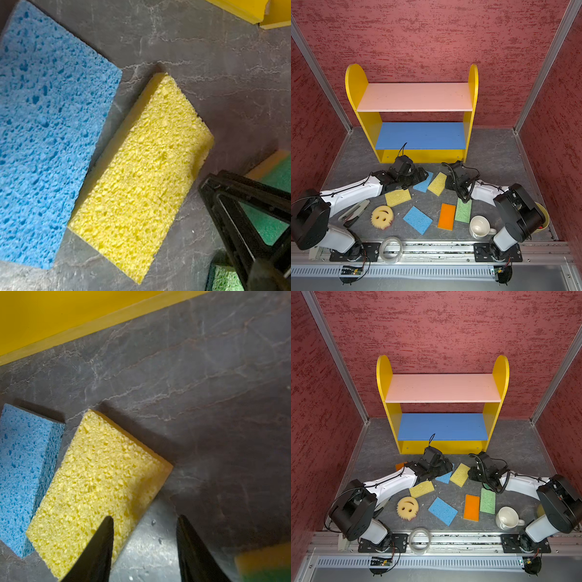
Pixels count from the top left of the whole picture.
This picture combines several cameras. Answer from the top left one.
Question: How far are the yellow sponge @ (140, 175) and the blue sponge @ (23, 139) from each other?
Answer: 8.8 cm

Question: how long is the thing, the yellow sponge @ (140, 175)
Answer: 12.1 cm

